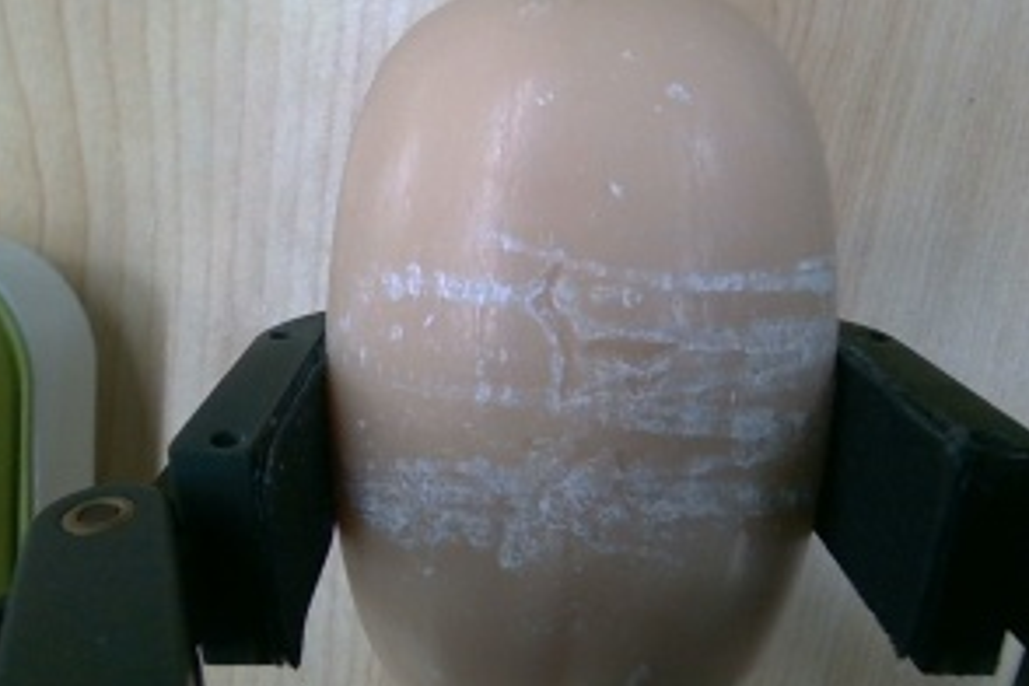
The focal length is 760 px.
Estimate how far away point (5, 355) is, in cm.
11.7
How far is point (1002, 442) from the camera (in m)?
0.066
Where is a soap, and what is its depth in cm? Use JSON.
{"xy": [582, 358], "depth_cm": 6.9}
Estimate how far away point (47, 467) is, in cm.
12.7
